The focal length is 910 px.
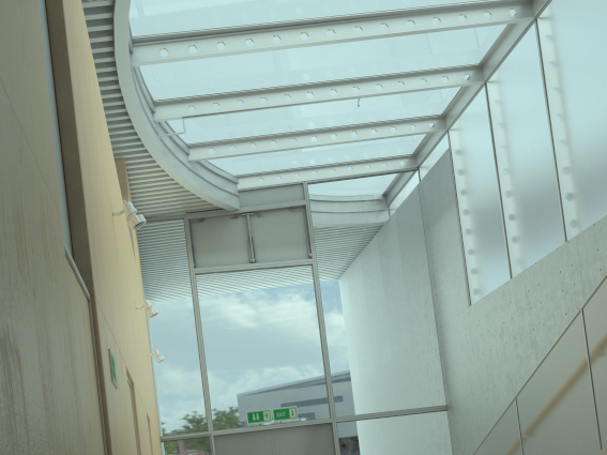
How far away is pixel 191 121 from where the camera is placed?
1269 centimetres

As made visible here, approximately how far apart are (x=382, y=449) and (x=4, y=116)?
518 inches

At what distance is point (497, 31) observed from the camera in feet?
38.3

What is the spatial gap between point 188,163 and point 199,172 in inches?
17.0

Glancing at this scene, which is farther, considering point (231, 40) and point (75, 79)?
point (231, 40)

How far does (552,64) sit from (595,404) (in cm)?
526

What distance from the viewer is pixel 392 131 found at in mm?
14503

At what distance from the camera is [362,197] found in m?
15.6

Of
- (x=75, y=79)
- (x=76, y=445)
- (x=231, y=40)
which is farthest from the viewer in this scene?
(x=231, y=40)

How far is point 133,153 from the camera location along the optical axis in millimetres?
12029

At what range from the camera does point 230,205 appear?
14890mm

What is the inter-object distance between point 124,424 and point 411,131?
10028mm

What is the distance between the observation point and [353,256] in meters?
15.3

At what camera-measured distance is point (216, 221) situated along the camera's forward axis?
15.2 metres

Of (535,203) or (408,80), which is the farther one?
(408,80)

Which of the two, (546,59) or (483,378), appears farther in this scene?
(483,378)

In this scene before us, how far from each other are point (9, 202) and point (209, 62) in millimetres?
9406

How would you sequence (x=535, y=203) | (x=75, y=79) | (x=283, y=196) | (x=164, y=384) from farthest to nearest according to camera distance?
1. (x=283, y=196)
2. (x=164, y=384)
3. (x=535, y=203)
4. (x=75, y=79)

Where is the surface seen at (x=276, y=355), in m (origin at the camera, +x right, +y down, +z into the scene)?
(-0.44, 2.06, 14.61)

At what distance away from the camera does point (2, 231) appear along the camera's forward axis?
5.50 feet

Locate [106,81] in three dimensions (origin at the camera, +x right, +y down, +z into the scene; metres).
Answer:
(-2.01, -1.42, 9.93)

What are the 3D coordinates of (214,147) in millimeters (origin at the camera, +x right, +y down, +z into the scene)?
(-1266, -1084, 13633)

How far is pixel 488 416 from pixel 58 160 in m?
10.1
